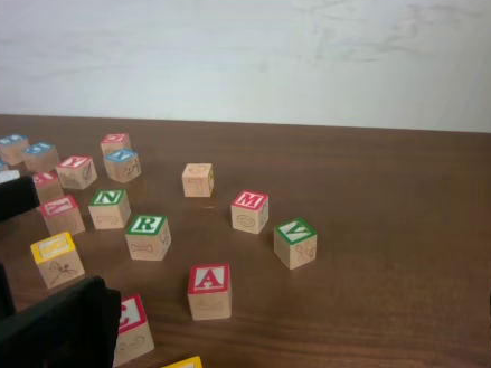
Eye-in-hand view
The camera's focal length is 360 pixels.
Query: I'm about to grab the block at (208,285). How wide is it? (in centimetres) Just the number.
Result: 3.2
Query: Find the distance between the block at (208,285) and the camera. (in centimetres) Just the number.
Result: 27.7
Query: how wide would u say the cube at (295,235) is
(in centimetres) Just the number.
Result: 4.3
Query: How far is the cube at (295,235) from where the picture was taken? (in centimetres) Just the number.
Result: 32.9
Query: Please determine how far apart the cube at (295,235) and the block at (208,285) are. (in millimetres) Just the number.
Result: 90
